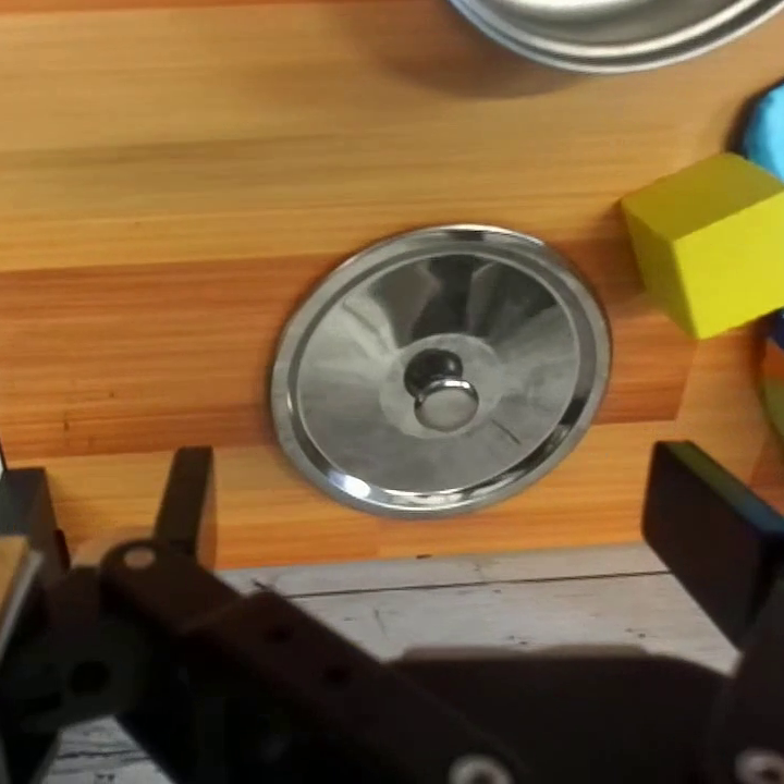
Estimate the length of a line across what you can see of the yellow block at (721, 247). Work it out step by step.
Real span ≈ 4.0 cm
Edge pixels: (690, 166), (749, 320)
Span in pixels = sqrt((749 - 690)^2 + (320 - 166)^2) = 165 px
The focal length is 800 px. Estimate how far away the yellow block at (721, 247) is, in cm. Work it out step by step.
Distance from the camera = focal length * real span / span in pixels = 800 * 4.0 / 165 = 19.4 cm
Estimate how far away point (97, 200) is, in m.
0.192
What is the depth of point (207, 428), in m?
0.227
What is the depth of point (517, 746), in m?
0.077
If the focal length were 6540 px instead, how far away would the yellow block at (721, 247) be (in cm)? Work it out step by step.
Distance from the camera = focal length * real span / span in pixels = 6540 * 4.0 / 165 = 158.5 cm
